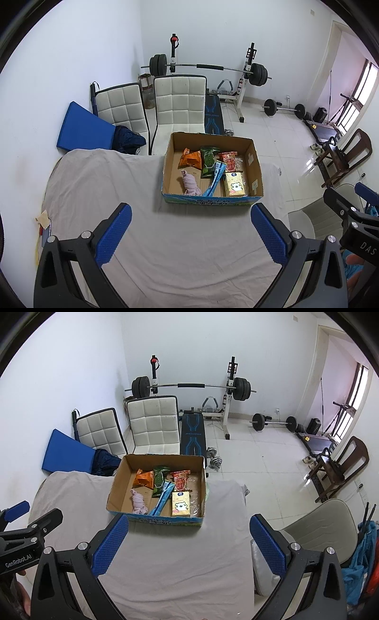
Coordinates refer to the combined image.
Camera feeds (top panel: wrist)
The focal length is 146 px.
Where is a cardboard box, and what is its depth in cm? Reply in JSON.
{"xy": [257, 166], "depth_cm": 50.5}
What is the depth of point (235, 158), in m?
0.631
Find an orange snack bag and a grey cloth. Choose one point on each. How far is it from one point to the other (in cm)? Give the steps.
Orange snack bag: pixel (191, 159), depth ~ 57.9 cm
Grey cloth: pixel (165, 249), depth ~ 41.1 cm
Gap in the image plane ~ 30.7 cm
Depth gap = 57.9 - 41.1 = 16.8 cm
Total distance = sqrt(gap in the image plane**2 + depth gap**2) = sqrt(30.7**2 + 16.8**2) = 35.0 cm
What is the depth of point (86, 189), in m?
0.498
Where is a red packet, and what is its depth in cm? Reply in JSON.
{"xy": [230, 160], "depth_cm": 58.7}
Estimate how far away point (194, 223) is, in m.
0.471
